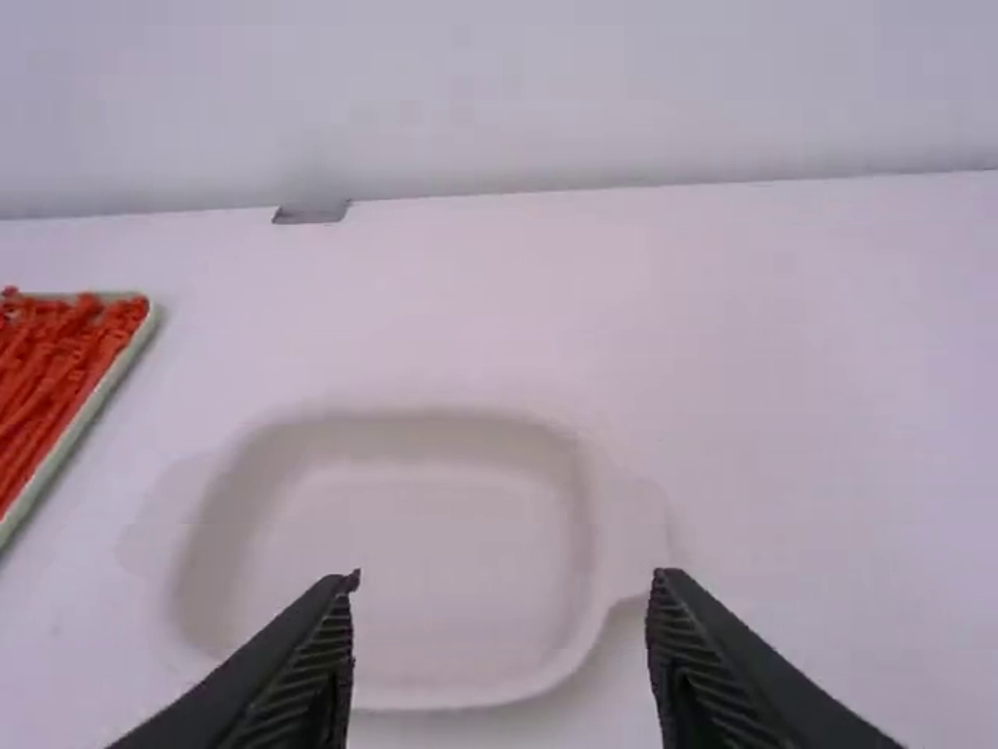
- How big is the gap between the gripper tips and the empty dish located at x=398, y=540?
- 8.7 inches
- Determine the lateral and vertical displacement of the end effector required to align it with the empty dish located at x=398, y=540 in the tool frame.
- left: 2.1 inches; down: 5.2 inches
